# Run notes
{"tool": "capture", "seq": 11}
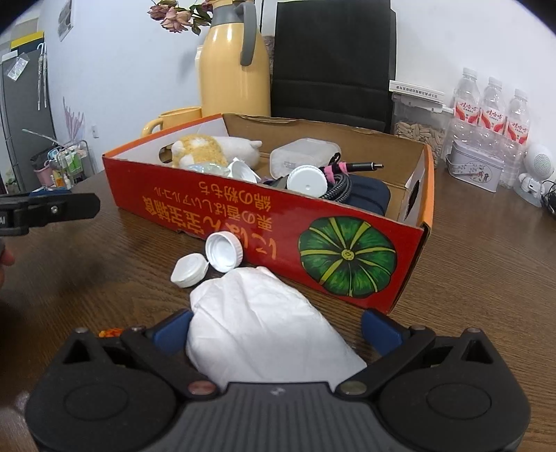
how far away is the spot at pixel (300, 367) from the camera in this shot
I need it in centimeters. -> The estimated depth of the spot at pixel (300, 367) from the camera is 10.6 cm.
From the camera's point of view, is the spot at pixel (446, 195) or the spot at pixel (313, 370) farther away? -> Between the spot at pixel (313, 370) and the spot at pixel (446, 195), the one lying at greater depth is the spot at pixel (446, 195).
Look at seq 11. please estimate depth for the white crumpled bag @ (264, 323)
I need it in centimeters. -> The distance between the lens and the white crumpled bag @ (264, 323) is 12.3 cm.
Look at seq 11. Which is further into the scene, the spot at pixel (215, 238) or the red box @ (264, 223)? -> Between the spot at pixel (215, 238) and the red box @ (264, 223), the more distant from the lens is the spot at pixel (215, 238).
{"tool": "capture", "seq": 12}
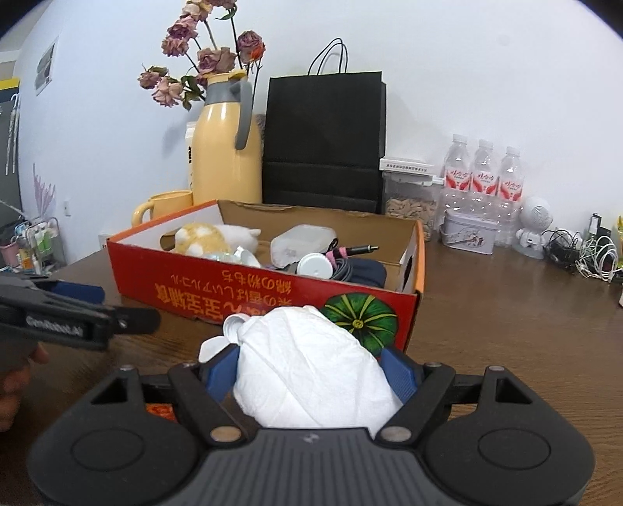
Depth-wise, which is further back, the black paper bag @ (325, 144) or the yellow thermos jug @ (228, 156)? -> Between the black paper bag @ (325, 144) and the yellow thermos jug @ (228, 156), the object deeper in the scene is the black paper bag.
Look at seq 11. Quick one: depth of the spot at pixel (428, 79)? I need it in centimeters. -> The image puts the spot at pixel (428, 79) at a depth of 39.6 cm.
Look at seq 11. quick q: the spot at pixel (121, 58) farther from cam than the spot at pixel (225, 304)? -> yes
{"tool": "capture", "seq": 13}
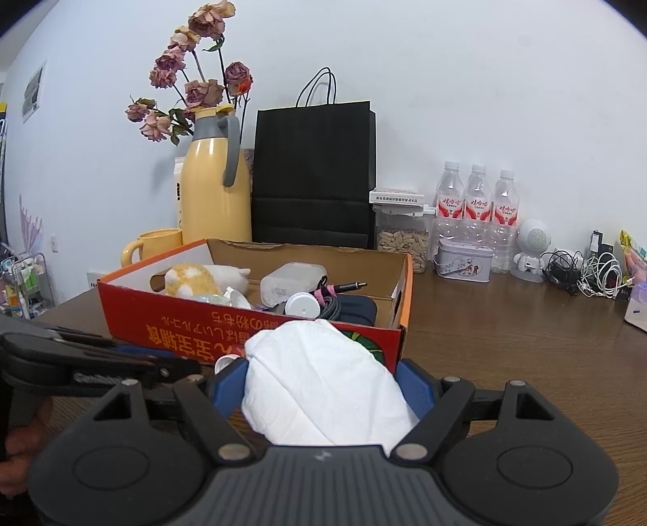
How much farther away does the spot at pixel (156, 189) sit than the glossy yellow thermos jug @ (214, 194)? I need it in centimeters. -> The additional distance from the camera to the spot at pixel (156, 189), beyond the glossy yellow thermos jug @ (214, 194), is 34.1 cm.
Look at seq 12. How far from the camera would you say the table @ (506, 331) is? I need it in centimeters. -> The table @ (506, 331) is at a depth of 25.7 cm.
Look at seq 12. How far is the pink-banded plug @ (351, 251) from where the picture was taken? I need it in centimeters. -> From the look of it, the pink-banded plug @ (351, 251) is 28.4 cm from the camera.
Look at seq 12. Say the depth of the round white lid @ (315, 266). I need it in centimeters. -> The round white lid @ (315, 266) is at a depth of 24.6 cm.
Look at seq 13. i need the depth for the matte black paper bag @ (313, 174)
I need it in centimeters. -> The camera depth at the matte black paper bag @ (313, 174) is 58.8 cm.
